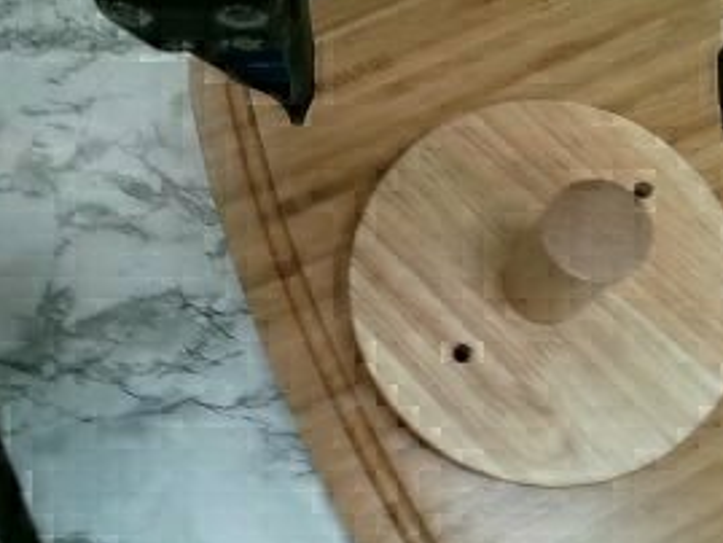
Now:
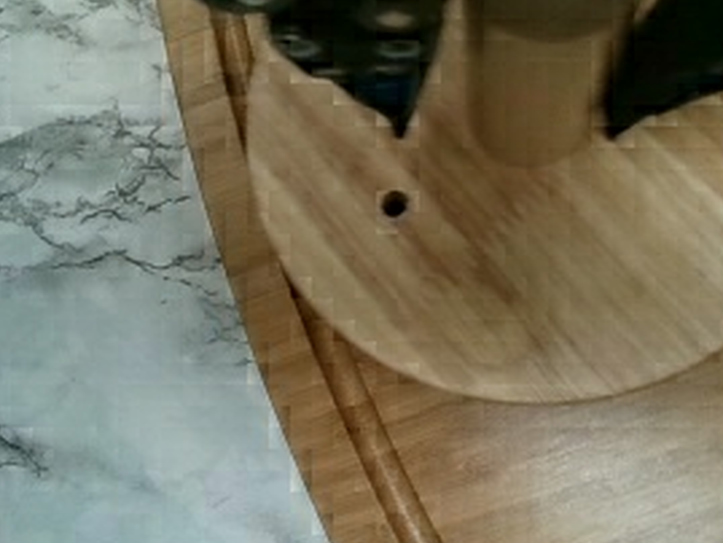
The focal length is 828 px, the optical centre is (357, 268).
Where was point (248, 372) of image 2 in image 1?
[307, 483]
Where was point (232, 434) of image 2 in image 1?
[295, 532]
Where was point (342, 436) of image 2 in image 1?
[389, 526]
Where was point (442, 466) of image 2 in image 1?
[462, 539]
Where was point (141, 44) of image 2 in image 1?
[193, 236]
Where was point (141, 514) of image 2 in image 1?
out of view
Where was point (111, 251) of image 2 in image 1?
[185, 398]
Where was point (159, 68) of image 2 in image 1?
[210, 254]
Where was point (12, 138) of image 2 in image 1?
[93, 315]
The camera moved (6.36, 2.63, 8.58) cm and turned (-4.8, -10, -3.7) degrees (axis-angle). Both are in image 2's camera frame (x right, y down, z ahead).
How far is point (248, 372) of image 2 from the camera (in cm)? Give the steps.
Same point in image 1: (307, 483)
Lens distortion: small
Without the rotation = (307, 483) rotated by (4.8, 10, 3.7) degrees = (440, 412)
Shift in x = 440 - 248 = 192 px
Pixels from centre = 440 - 357 = 83 px
Depth = (focal length · move right - pixels from centre · move ahead) / shift = (828 · 6.36 - 83 · 8.58) / 192 = (5266.08 - 712.14) / 192 = 4553.94 / 192 = 23.7 cm
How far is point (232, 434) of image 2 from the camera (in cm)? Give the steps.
Same point in image 1: (295, 532)
Lens distortion: small
Without the rotation = (295, 532) rotated by (4.8, 10, 3.7) degrees = (425, 458)
Shift in x = 425 - 232 = 193 px
Pixels from centre = 425 - 357 = 68 px
Depth = (focal length · move right - pixels from centre · move ahead) / shift = (828 · 6.36 - 68 · 8.58) / 193 = (5266.08 - 583.44) / 193 = 4682.64 / 193 = 24.3 cm
